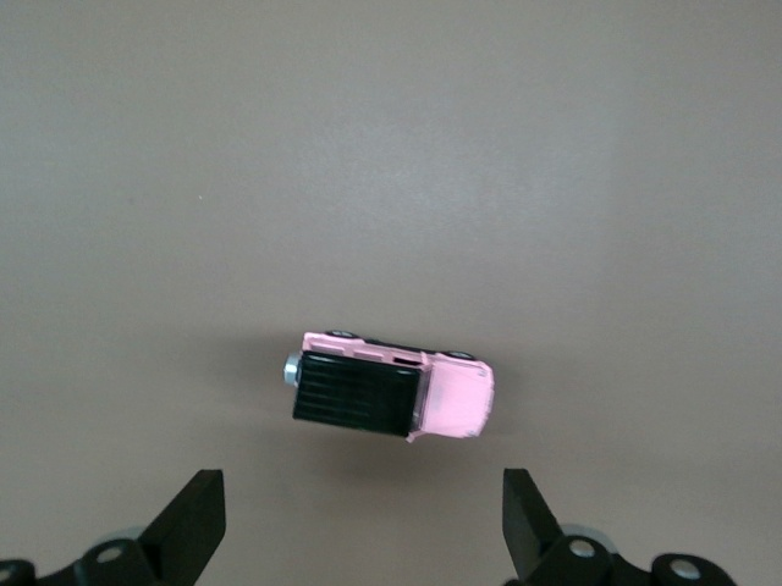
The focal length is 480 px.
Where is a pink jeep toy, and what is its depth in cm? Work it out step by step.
Pixel: (357, 383)
Edge pixels: (283, 369), (490, 406)
Apparent span = √((490 - 283)² + (406 - 369)²) = 210 px
True span ≈ 13.1 cm
Depth = focal length × true span / apparent span = 480 × 13.1 / 210 = 29.9 cm
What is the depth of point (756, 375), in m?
0.321
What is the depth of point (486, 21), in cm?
30.5
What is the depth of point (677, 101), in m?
0.308
